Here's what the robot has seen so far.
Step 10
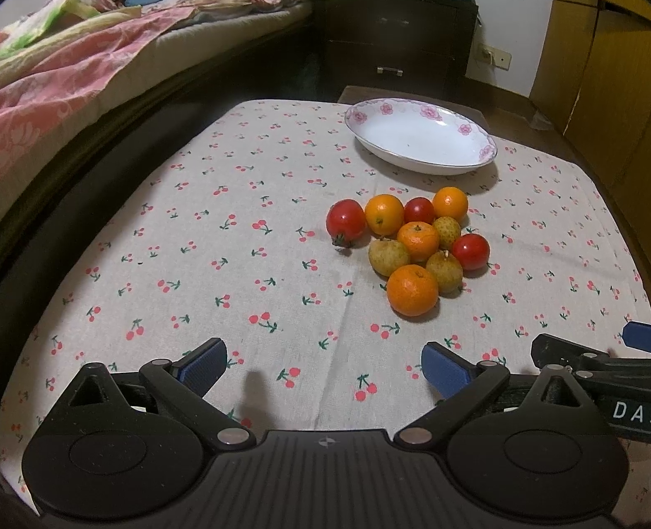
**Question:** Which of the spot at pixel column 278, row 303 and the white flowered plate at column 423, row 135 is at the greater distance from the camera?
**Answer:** The white flowered plate at column 423, row 135 is further.

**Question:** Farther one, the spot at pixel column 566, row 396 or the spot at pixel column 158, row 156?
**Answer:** The spot at pixel column 158, row 156 is more distant.

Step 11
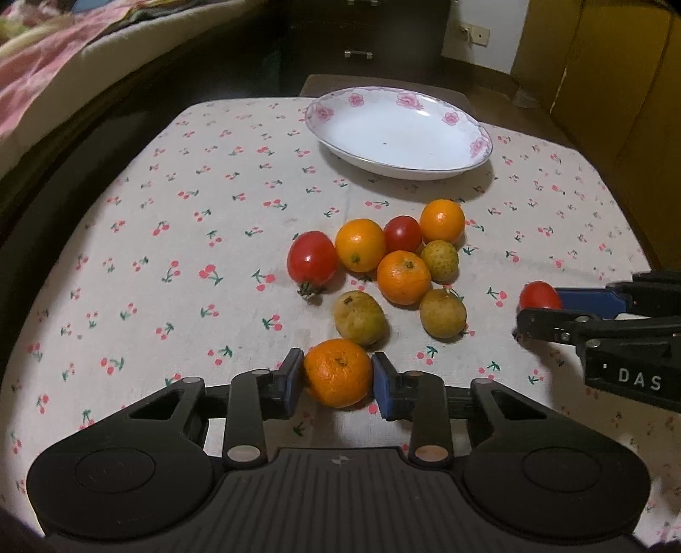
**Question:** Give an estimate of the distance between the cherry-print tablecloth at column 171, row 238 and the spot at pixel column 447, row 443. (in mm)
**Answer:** About 228mm apart.

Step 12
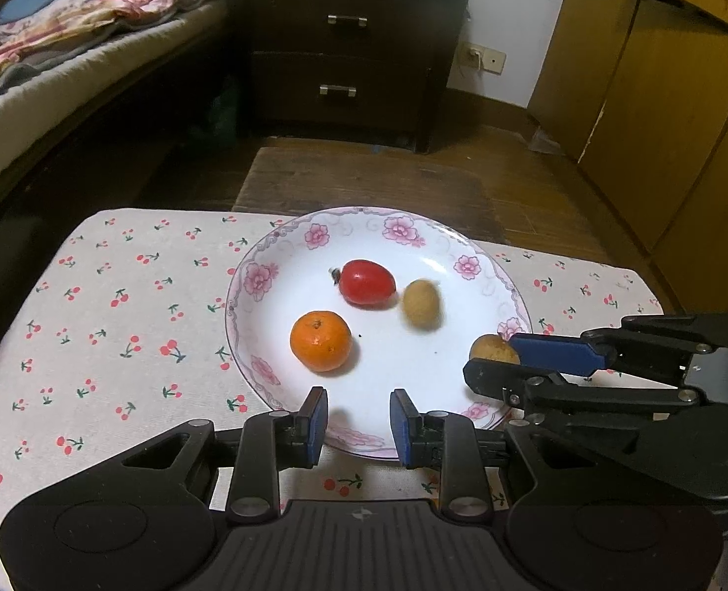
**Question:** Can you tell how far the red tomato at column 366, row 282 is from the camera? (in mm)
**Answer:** I'd estimate 231mm.

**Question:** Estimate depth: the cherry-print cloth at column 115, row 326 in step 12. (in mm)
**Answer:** Close to 209mm.

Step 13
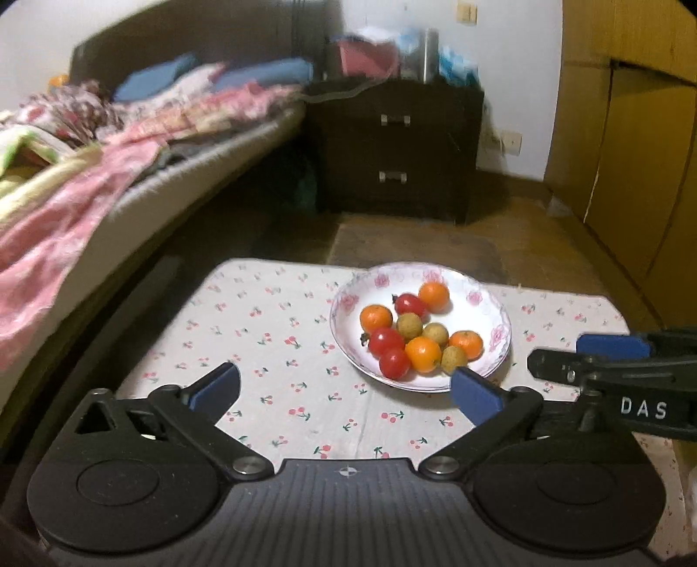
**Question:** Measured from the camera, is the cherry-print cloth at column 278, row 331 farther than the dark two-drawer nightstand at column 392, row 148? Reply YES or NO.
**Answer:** NO

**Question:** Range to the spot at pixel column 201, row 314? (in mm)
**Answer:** Estimated at 365mm.

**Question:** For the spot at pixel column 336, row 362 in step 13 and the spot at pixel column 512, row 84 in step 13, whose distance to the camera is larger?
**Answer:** I'd go with the spot at pixel column 512, row 84 in step 13.

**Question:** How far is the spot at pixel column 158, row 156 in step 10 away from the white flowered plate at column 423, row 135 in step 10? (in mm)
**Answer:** Best guess: 338mm.

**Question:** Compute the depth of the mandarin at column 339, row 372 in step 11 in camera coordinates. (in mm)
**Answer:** The mandarin at column 339, row 372 in step 11 sits about 136mm away.

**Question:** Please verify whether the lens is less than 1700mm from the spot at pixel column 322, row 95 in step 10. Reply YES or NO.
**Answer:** YES

